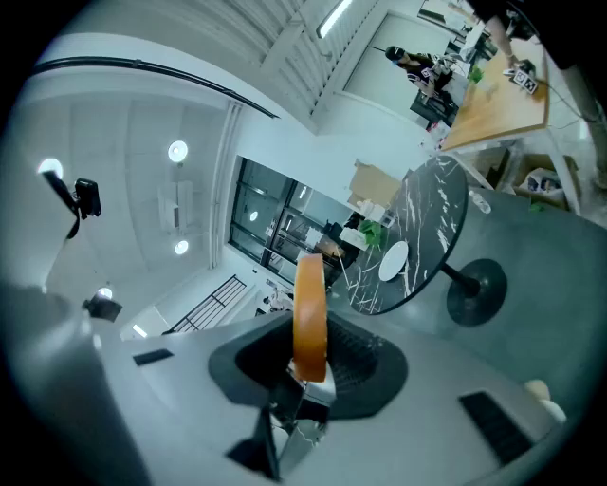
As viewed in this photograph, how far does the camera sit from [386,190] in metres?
2.817

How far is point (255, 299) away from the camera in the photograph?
5367mm

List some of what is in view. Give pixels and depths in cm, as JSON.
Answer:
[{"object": "plate", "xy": [394, 261], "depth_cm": 46.6}]

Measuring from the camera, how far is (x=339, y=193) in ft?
10.975

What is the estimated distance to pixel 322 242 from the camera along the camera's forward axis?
4.237 meters

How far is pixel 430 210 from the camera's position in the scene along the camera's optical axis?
382 mm

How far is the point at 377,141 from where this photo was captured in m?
2.527

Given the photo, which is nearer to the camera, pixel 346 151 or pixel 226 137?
pixel 346 151

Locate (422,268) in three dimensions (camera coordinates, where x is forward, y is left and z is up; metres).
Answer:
(0.311, -0.303, -0.068)

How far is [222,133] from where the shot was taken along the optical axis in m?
3.133

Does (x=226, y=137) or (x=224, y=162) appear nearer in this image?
(x=226, y=137)

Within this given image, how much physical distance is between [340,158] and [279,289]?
444.3cm

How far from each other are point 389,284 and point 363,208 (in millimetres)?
403

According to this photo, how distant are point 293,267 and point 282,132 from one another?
13.343 feet

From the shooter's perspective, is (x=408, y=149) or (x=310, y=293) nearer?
(x=310, y=293)

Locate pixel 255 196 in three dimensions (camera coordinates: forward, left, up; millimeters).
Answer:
(4511, 1711, 1546)

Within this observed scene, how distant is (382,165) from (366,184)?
56.3 centimetres

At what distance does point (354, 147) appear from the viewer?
275.6 centimetres
